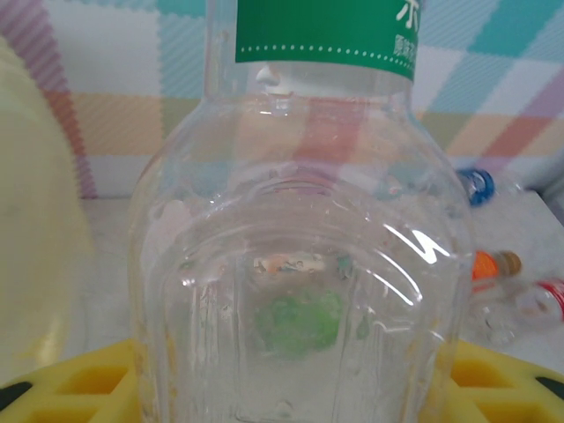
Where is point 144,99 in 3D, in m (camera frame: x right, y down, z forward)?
(-0.142, -0.122, 0.368)

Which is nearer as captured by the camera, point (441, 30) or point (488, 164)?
point (441, 30)

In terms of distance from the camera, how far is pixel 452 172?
59.7cm

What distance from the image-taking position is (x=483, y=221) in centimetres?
62.0

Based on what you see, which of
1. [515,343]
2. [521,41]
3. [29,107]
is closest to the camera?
[29,107]

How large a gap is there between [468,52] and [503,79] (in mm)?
93

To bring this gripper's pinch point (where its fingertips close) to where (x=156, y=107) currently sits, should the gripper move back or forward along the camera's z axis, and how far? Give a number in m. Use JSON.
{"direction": "forward", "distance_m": 0.287}

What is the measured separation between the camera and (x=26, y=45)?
0.987 ft

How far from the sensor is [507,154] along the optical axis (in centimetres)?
61.5

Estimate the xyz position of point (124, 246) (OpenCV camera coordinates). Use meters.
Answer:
(-0.193, 0.043, 0.437)

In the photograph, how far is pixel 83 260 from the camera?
0.41m

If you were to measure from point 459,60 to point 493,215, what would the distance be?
1.113ft

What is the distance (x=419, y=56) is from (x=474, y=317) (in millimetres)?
365

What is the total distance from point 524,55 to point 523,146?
223 millimetres

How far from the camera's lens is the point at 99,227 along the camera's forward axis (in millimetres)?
444

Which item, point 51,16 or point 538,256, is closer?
point 51,16

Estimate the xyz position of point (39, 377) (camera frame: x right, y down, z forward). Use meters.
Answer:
(-0.044, 0.031, 0.063)

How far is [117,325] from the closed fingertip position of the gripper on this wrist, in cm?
34.9

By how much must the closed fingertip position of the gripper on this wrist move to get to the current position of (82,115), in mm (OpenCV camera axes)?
(-209, -139, 275)

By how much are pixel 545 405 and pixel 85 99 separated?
41.1 cm

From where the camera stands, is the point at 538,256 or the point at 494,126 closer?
the point at 494,126

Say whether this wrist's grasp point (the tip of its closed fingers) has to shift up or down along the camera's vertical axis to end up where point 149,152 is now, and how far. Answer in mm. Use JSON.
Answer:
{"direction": "up", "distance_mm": 110}

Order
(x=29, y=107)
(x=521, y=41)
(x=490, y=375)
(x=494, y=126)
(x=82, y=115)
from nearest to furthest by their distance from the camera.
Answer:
(x=490, y=375) → (x=29, y=107) → (x=82, y=115) → (x=521, y=41) → (x=494, y=126)

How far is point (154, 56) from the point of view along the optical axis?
0.34 metres

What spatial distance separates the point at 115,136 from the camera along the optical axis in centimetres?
39.8

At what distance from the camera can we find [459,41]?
0.40 m

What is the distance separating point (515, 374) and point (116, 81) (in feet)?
1.26
